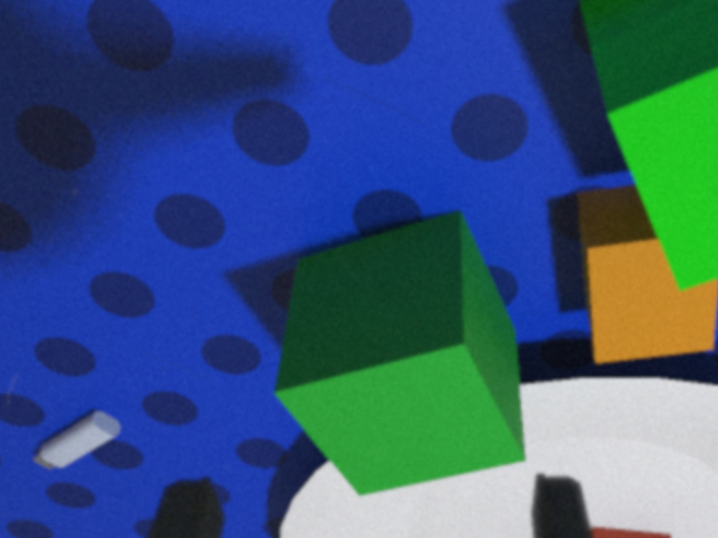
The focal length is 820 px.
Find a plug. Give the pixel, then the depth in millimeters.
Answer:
(78, 440), 302 millimeters

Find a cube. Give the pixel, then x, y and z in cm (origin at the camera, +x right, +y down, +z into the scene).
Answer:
[403, 358], at (1.1, 2.2, 19.6)

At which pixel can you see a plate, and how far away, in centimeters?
(641, 466), 29.6 centimeters

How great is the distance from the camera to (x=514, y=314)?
253 mm

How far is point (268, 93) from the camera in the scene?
20.9 cm

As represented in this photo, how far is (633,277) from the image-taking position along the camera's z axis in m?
0.209

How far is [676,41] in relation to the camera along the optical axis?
0.156 m

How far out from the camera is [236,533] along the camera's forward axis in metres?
0.353

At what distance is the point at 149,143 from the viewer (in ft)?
0.729

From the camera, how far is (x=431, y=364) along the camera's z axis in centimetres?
19.6

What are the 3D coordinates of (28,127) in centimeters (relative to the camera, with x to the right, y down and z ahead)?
(-8.3, -3.5, 22.2)

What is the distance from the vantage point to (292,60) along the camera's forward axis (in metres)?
0.203
